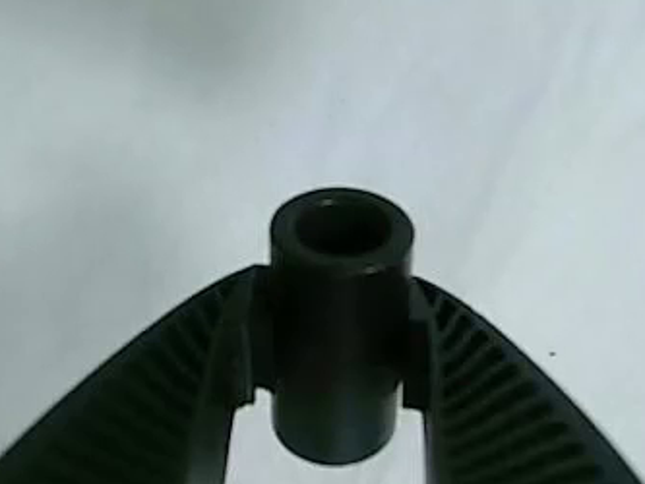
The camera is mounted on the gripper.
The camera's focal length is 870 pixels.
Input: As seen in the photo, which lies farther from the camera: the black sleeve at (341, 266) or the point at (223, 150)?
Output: The point at (223, 150)
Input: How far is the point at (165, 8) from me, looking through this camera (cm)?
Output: 16.4 centimetres
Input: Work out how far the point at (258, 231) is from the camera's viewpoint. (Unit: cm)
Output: 18.1 centimetres
